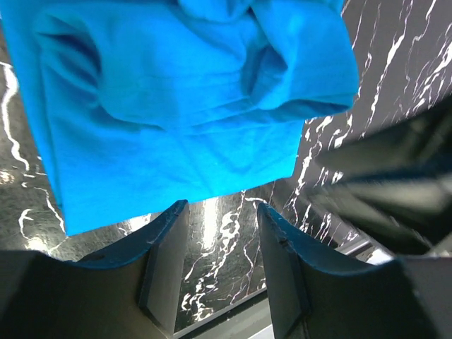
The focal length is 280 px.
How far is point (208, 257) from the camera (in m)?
0.315
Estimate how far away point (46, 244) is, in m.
0.198
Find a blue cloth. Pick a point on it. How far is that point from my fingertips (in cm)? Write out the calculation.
Where the fingertips would meet: at (223, 207), depth ≈ 14.9 cm
Blue cloth: at (162, 102), depth ≈ 15.0 cm
Forward = object depth − fingertip depth = 15.0 − 14.9 = 0.1 cm
Right of the fingertips ≈ -3.3 cm
Down from the fingertips ≈ -5.7 cm
Distance = √(forward² + right² + down²) = √(0.1² + (-3.3)² + (-5.7)²) = 6.6 cm
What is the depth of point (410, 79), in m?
0.329
